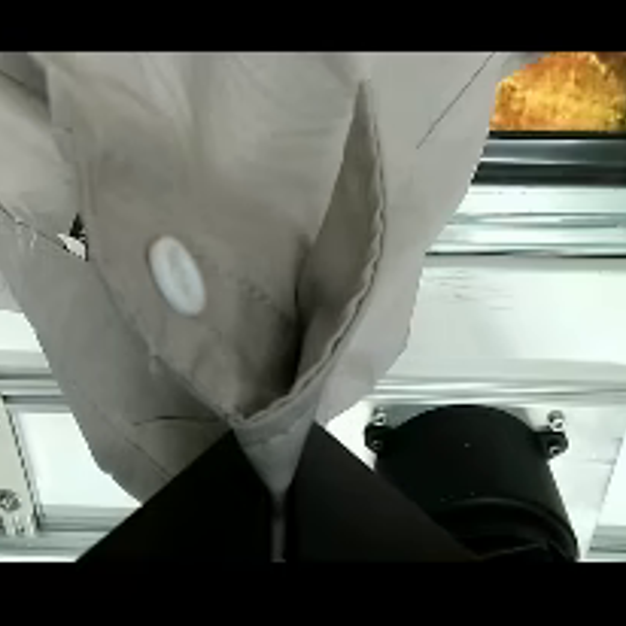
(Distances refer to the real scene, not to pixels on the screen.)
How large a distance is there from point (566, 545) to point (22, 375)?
323mm

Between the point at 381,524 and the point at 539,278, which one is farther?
the point at 539,278

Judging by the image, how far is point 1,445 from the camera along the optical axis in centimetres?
44.1

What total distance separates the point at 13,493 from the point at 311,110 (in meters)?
0.343

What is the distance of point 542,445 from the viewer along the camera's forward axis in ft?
1.391

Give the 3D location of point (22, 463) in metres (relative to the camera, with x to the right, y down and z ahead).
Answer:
(-0.193, 0.100, 0.451)

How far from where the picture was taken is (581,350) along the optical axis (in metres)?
0.401

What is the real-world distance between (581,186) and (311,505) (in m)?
0.292

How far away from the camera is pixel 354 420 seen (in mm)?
429

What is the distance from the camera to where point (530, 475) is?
1.273ft

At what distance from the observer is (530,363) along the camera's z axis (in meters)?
0.406

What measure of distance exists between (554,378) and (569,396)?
0.017 metres

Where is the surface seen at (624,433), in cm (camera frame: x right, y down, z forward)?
(18.7, 7.3, 42.9)

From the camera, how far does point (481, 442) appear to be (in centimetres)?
40.3

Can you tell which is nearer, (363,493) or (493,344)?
(363,493)

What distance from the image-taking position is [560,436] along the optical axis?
0.428 metres

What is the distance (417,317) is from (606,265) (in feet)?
0.327

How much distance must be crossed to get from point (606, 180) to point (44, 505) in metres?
0.405

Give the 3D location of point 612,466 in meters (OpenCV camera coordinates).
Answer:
(0.186, 0.096, 0.443)

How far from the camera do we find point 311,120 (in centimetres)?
27.8
